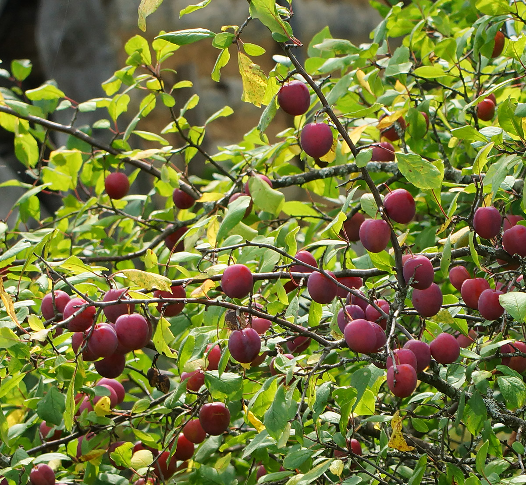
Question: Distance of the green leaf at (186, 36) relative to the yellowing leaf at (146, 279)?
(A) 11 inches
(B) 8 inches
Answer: (B) 8 inches

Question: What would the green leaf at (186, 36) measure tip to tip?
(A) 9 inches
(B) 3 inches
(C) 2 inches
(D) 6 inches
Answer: (C) 2 inches

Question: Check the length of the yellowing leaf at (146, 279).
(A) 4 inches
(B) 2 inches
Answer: (B) 2 inches

